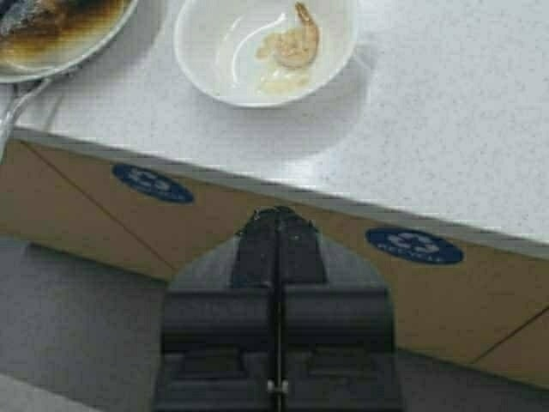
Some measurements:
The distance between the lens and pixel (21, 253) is 139.7 centimeters.
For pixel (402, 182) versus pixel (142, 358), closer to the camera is pixel (402, 182).
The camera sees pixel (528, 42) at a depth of 43.5 centimeters.
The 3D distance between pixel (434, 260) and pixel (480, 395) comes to 71.6 centimeters.
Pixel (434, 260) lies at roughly 53.0 centimeters from the camera.
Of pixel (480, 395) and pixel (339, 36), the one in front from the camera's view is pixel (339, 36).
